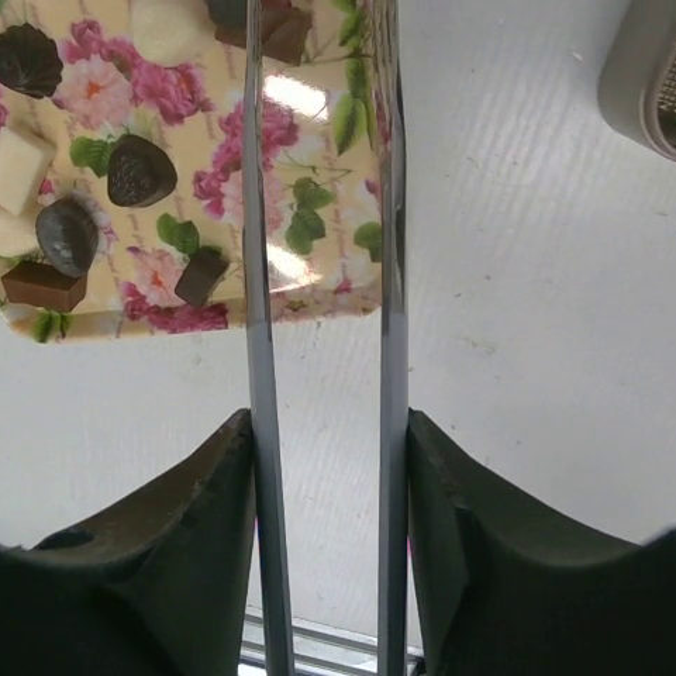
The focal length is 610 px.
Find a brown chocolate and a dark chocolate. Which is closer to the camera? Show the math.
Brown chocolate: pixel (40, 288), depth ≈ 29.8 cm
Dark chocolate: pixel (23, 52), depth ≈ 25.4 cm
Comparison: 25.4 < 29.8
Closer: dark chocolate
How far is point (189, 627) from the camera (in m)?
0.071
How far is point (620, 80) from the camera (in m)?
0.226
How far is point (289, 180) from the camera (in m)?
0.279
